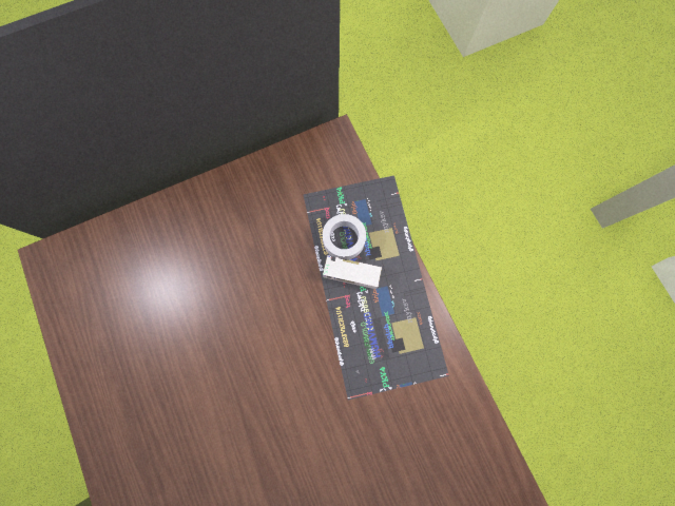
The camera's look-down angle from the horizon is 77°.
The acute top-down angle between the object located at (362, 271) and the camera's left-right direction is 13°.
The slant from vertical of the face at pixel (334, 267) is 90°.
